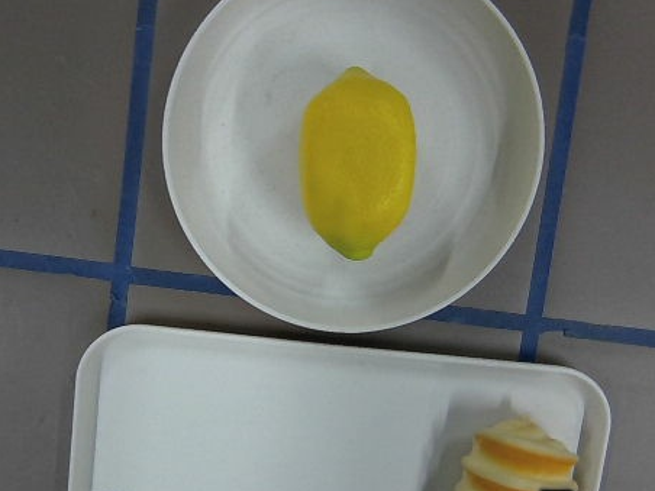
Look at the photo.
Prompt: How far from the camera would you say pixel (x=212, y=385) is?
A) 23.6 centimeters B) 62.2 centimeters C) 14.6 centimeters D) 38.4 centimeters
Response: D) 38.4 centimeters

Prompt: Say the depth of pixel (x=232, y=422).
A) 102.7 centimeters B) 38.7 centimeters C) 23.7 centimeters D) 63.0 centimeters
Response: B) 38.7 centimeters

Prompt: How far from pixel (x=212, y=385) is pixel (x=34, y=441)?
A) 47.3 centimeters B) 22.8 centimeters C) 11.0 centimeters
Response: C) 11.0 centimeters

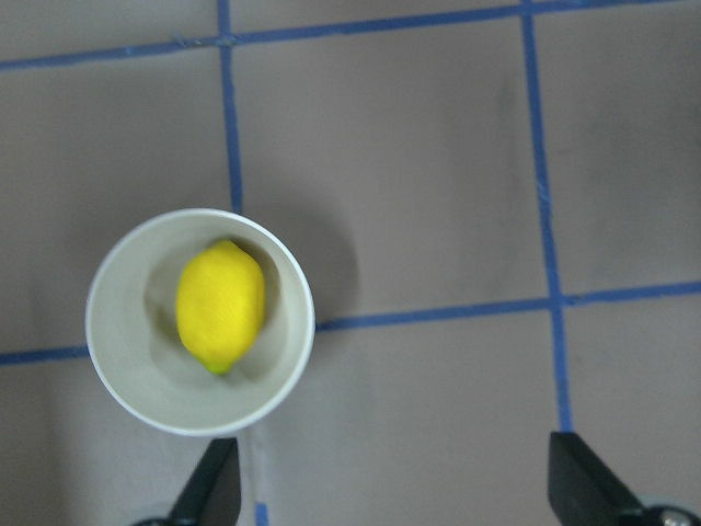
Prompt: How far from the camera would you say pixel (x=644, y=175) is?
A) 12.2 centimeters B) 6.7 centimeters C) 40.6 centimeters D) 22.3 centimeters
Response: C) 40.6 centimeters

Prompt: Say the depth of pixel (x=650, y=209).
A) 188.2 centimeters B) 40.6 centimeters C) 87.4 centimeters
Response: B) 40.6 centimeters

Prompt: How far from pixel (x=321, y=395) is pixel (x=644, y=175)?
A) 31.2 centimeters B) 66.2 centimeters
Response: A) 31.2 centimeters

